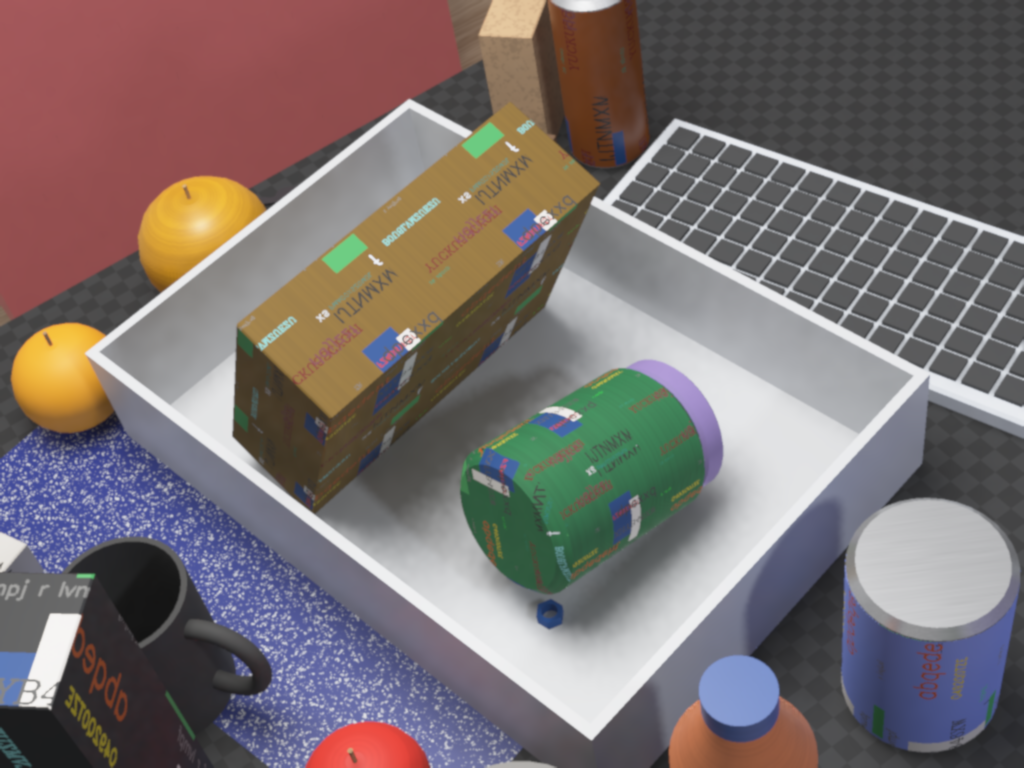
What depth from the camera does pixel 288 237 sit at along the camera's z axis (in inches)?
38.07

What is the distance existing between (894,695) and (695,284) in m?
0.272

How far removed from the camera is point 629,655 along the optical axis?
80.5 centimetres

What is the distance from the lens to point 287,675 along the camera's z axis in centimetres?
82.9

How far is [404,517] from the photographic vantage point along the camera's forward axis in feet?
2.888

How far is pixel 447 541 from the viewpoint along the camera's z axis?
2.841 feet

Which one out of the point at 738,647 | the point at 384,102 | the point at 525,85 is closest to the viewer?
the point at 738,647

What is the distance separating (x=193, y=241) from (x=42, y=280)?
115.0 cm

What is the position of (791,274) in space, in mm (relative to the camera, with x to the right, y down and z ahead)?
(165, -64, 938)

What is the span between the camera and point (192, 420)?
94.8 centimetres

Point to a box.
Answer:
(523, 61)

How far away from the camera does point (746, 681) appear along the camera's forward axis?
0.603m

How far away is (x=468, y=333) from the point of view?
0.853 m

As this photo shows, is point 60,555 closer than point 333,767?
No

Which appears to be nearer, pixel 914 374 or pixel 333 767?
pixel 333 767

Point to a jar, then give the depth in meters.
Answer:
(590, 474), 0.770 meters

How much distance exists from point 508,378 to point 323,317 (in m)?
0.186

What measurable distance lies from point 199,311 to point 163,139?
1.127m

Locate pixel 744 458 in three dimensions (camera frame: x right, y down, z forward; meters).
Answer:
(0.128, 0.041, 0.873)
